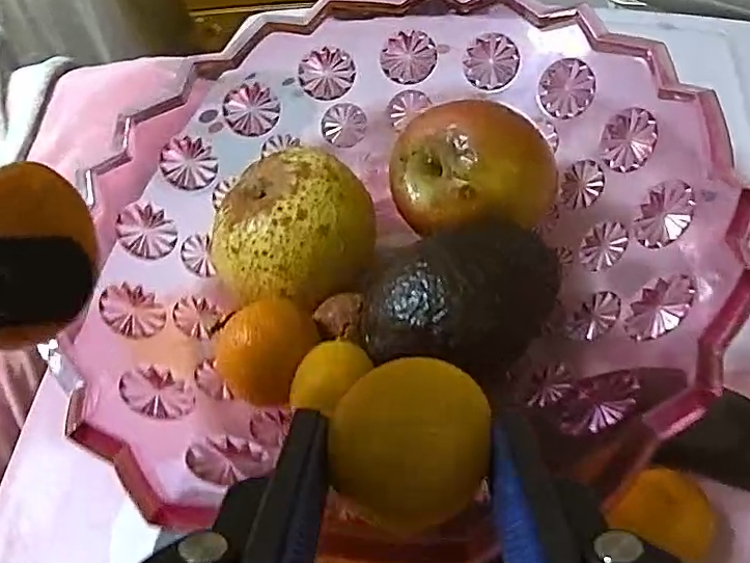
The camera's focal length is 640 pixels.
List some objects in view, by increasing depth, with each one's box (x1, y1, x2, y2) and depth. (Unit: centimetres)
1. dark green avocado: [362, 221, 561, 381], 21.4 cm
2. red apple: [390, 99, 557, 235], 24.3 cm

